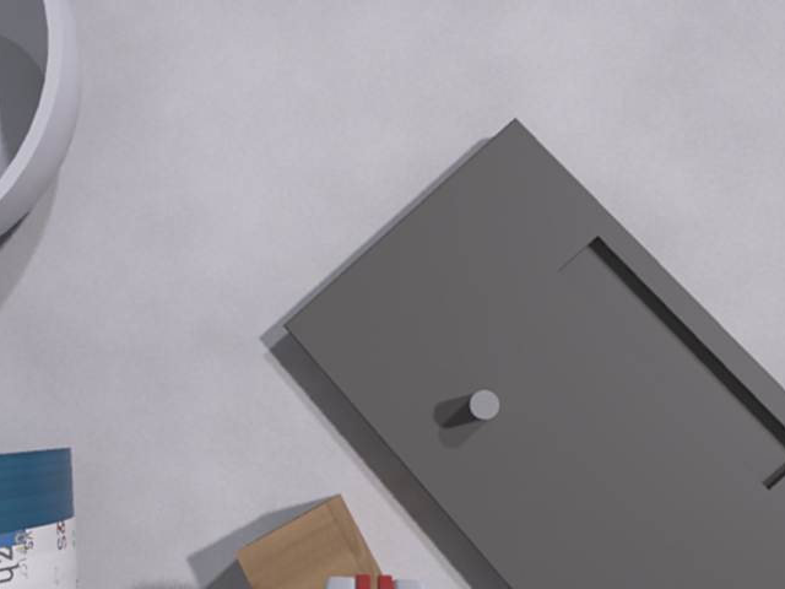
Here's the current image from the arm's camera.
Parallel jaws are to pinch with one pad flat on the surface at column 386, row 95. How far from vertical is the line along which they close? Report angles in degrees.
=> 0 deg
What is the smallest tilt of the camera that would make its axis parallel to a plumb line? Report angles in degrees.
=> 9 deg
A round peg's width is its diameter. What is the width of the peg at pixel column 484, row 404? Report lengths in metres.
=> 0.006 m
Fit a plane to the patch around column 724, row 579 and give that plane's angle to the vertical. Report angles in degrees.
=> 90 deg
